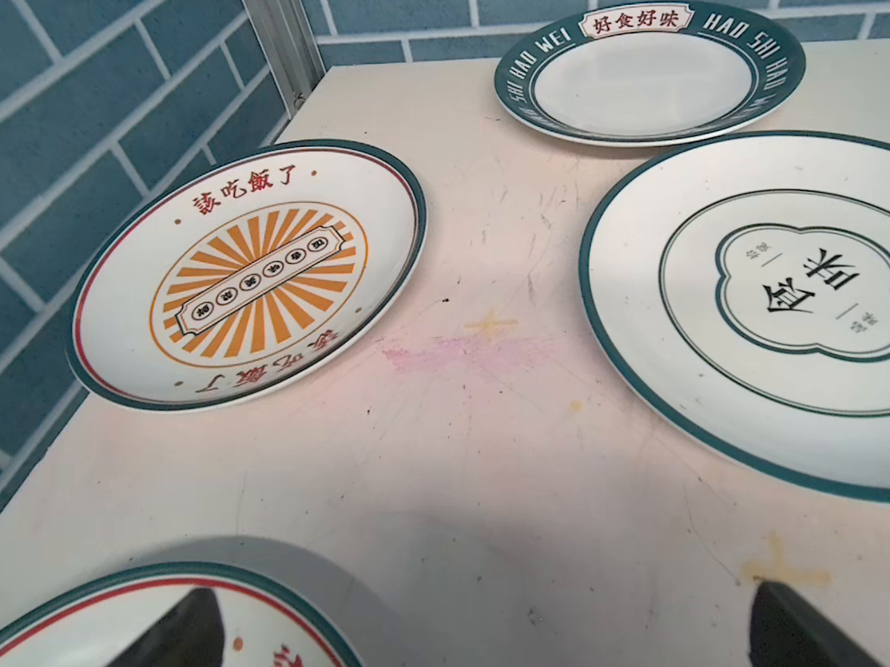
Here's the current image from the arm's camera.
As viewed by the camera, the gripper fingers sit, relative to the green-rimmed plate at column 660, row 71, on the left.
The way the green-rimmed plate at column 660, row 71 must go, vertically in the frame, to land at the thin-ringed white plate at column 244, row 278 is down.
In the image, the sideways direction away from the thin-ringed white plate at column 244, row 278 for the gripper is right.
